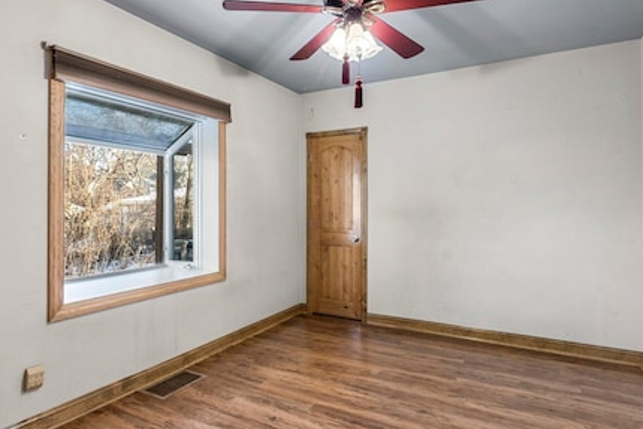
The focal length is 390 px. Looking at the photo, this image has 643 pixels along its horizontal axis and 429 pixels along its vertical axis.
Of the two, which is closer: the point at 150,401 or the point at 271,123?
the point at 150,401

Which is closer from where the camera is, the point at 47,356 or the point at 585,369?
the point at 47,356

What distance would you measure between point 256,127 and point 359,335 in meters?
2.35

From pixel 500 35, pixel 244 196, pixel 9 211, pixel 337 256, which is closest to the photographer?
pixel 9 211

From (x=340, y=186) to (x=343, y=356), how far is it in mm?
1915

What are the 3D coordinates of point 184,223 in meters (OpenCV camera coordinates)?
(-1.29, 0.08, 3.61)

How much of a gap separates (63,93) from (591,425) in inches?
147

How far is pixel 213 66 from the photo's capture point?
11.0 feet

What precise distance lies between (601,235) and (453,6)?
7.49 ft

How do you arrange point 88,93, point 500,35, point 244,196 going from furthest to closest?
point 244,196, point 500,35, point 88,93

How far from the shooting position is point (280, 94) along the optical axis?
428 cm

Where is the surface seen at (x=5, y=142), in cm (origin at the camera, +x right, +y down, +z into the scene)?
(-171, -39, 206)

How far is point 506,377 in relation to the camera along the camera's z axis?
299cm

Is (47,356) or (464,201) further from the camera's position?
(464,201)

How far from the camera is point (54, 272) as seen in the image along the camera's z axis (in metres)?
2.28

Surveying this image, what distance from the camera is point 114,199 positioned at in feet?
10.2

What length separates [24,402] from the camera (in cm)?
216

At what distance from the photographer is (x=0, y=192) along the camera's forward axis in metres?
2.05

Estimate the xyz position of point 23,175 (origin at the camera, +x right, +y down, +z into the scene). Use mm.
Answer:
(-1669, -221, 2135)

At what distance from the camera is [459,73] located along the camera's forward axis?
3799mm

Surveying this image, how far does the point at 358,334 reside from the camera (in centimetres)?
399

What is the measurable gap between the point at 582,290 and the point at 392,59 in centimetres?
262

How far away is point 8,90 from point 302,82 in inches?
107
